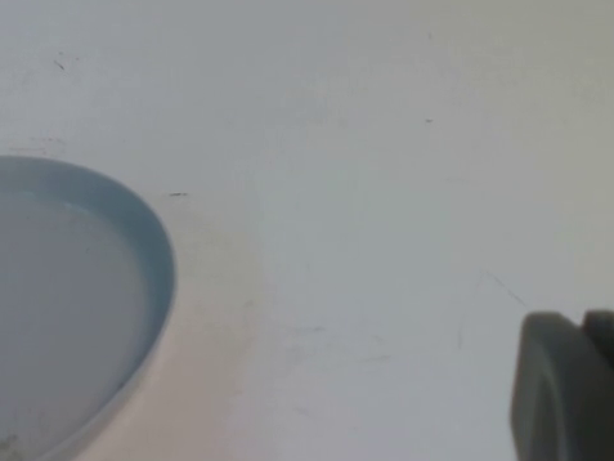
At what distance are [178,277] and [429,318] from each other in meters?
0.10

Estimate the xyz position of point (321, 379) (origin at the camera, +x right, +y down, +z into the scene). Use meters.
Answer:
(0.005, 0.052, 0.271)

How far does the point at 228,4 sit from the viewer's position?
48.0 centimetres

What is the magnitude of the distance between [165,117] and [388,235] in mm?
133

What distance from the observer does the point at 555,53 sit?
0.45 metres

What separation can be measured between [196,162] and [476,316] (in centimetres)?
14.6

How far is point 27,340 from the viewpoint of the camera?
0.896 feet

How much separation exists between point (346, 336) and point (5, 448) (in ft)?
0.40

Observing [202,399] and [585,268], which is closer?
[202,399]

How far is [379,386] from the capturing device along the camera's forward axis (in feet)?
0.89

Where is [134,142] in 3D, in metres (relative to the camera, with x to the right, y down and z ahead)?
(-0.083, -0.042, 0.368)

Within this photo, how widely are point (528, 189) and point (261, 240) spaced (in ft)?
0.41

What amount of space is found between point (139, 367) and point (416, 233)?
133mm

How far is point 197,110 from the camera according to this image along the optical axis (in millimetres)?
391

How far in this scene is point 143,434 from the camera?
0.818 feet

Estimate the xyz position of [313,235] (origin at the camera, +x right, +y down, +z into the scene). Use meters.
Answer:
(0.003, 0.002, 0.326)

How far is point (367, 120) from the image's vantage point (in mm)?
392

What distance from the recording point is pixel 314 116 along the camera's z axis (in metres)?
0.39

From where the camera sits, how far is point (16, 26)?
0.45 meters

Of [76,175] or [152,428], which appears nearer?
[152,428]

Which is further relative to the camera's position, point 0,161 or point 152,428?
point 0,161
